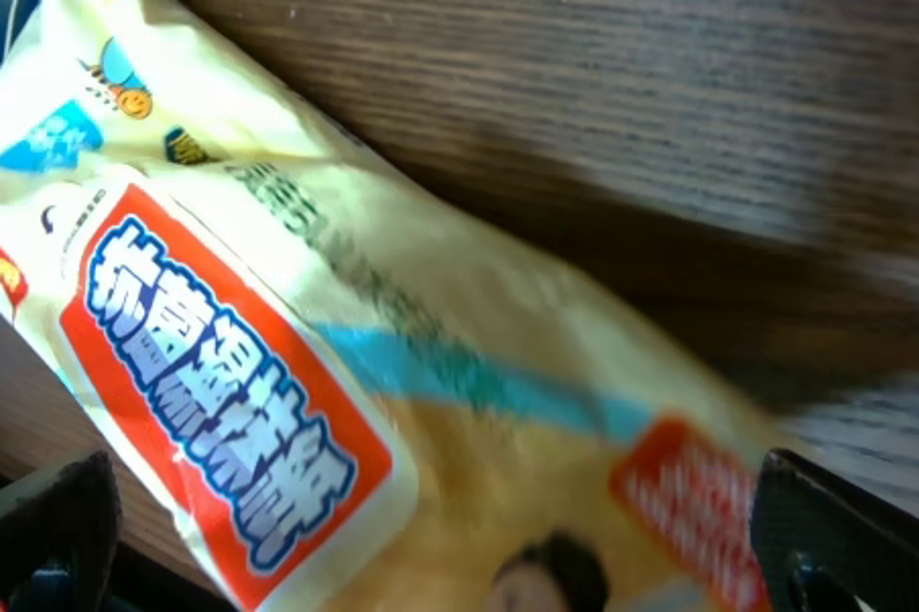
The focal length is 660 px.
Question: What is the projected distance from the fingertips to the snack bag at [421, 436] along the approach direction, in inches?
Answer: 0.5 inches

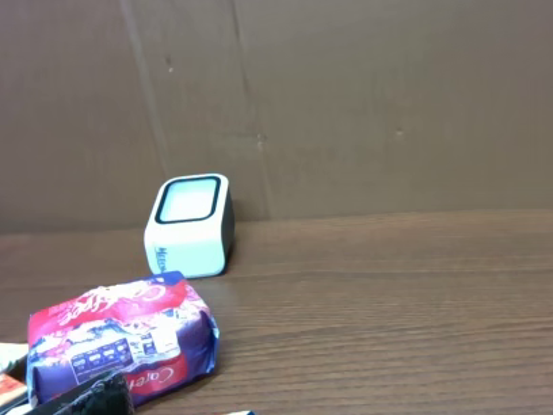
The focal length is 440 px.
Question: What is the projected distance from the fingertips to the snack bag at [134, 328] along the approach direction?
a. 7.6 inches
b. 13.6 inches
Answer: a. 7.6 inches

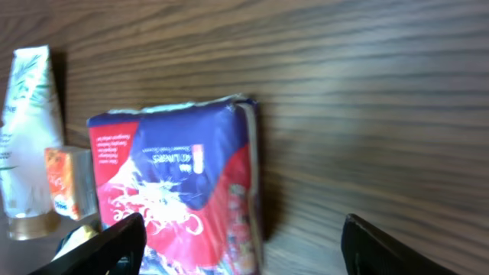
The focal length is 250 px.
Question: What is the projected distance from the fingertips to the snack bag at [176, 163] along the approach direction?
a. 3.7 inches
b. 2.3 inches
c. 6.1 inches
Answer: b. 2.3 inches

